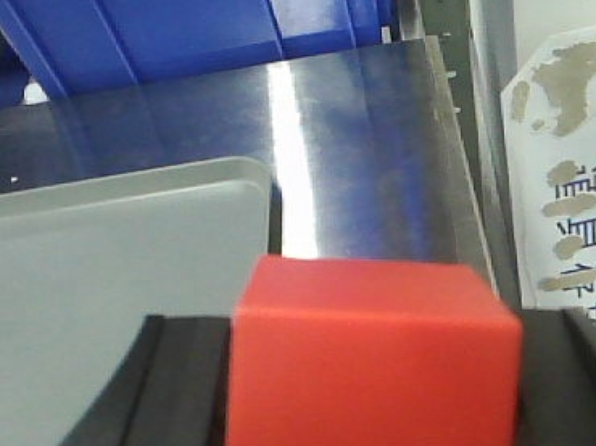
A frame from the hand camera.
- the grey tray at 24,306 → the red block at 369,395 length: 478 mm
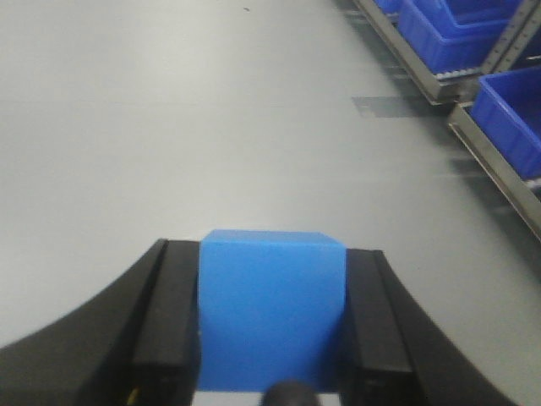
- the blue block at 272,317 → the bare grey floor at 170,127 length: 1495 mm
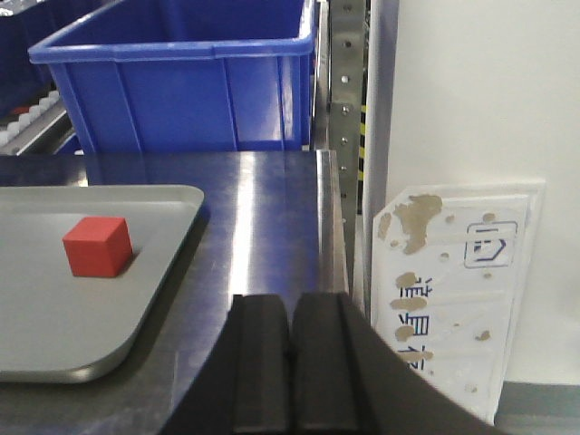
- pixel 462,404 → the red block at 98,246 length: 1037 mm
